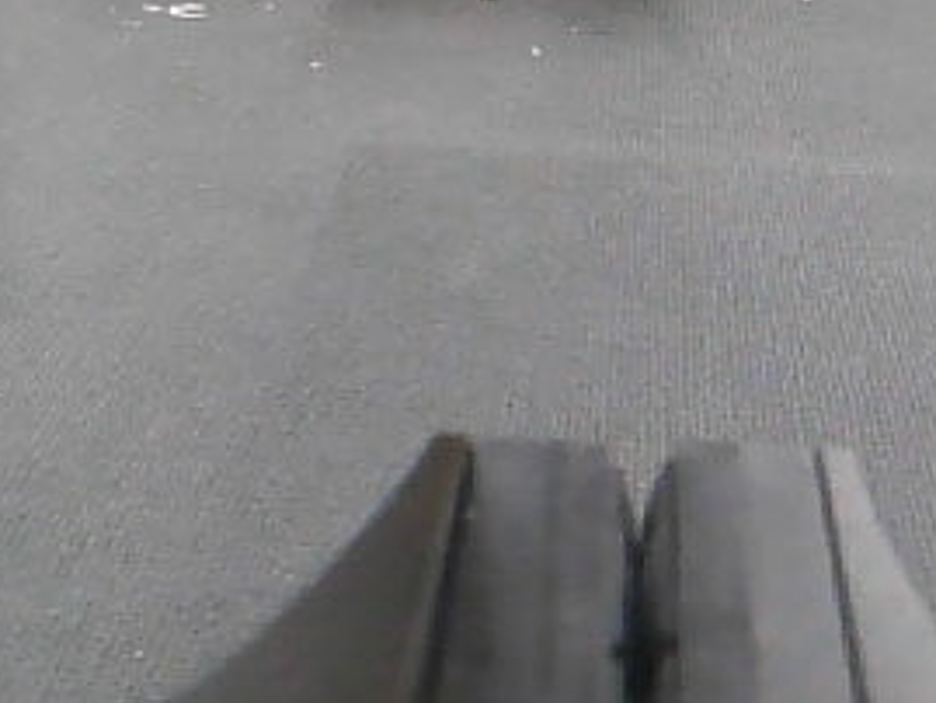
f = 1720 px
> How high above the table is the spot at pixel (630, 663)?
148 mm
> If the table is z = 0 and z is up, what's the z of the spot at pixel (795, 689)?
151 mm
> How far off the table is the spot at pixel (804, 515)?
150 mm
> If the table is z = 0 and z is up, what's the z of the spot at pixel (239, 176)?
0 mm
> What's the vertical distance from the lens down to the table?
206 mm
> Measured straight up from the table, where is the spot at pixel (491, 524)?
148 mm
